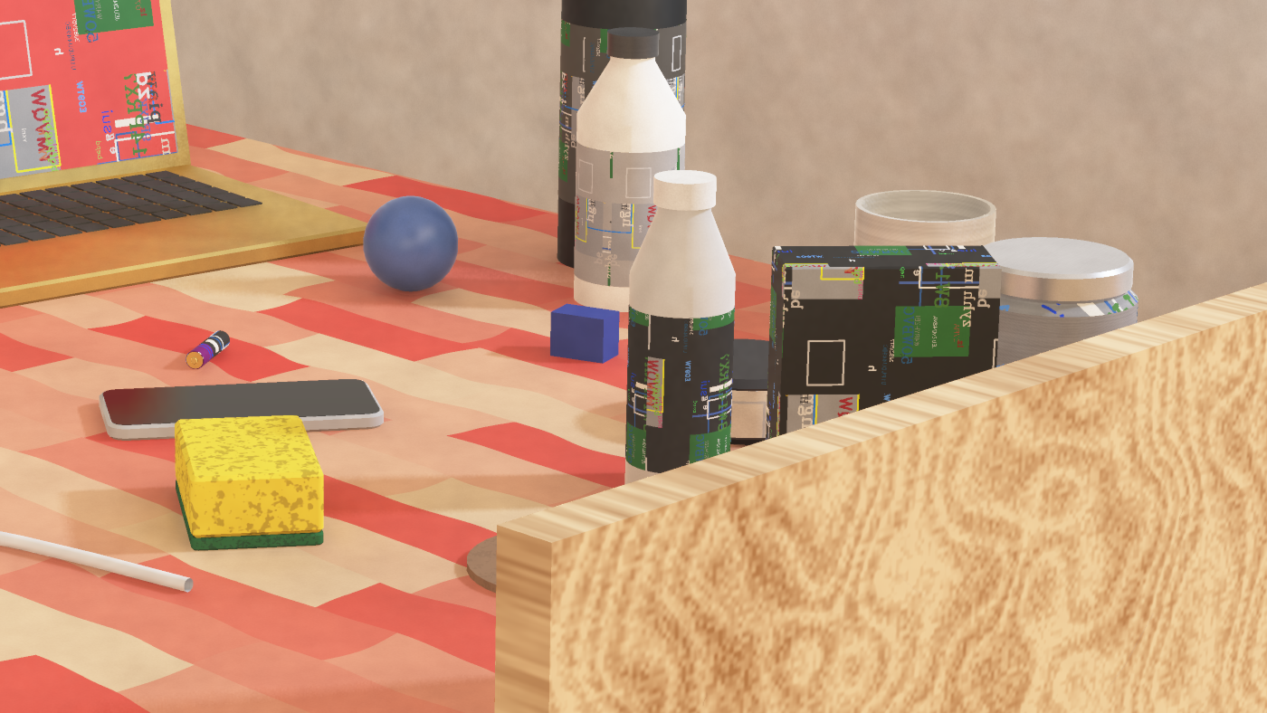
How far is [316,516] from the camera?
1.622m

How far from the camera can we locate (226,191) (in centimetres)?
225.2

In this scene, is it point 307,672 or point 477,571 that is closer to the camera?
point 307,672

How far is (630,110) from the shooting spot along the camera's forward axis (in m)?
2.009

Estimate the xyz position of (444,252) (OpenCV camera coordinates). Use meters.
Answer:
(-0.111, -0.061, 2.050)

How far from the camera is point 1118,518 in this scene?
1109 millimetres

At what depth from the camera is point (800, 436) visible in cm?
100.3

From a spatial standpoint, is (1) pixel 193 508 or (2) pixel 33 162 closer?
(1) pixel 193 508

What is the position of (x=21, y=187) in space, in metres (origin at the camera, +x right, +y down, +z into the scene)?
(-0.393, -0.108, 2.248)

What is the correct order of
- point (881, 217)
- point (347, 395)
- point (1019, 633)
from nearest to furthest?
1. point (1019, 633)
2. point (347, 395)
3. point (881, 217)

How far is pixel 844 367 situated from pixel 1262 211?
31.88 inches

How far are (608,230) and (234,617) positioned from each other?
55.3 cm

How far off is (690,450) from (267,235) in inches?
21.02

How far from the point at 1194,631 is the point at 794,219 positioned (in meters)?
1.294

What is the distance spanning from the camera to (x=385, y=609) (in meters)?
1.546

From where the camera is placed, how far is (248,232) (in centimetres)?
215.1

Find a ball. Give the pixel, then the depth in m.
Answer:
(410, 243), 2.039 m

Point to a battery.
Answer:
[207,349]

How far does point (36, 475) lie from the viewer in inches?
67.64
